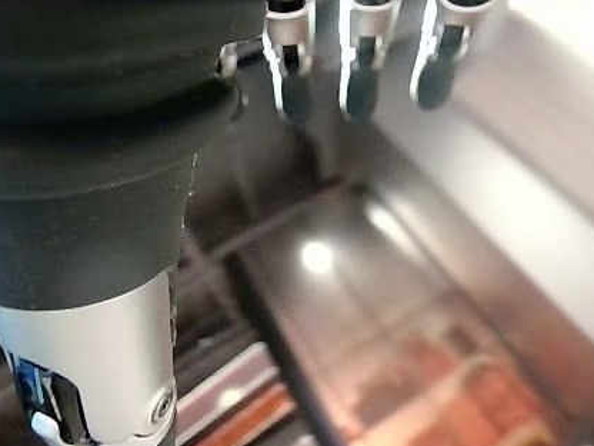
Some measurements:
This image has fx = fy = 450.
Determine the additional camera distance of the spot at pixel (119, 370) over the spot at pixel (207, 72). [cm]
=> Relative to the camera, the spot at pixel (119, 370) is deeper than the spot at pixel (207, 72) by 2.5 centimetres.
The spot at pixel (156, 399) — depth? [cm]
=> Relative to the camera, the spot at pixel (156, 399) sits at a depth of 10.8 centimetres.
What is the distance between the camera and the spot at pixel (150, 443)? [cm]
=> The distance between the lens and the spot at pixel (150, 443) is 11.7 centimetres.
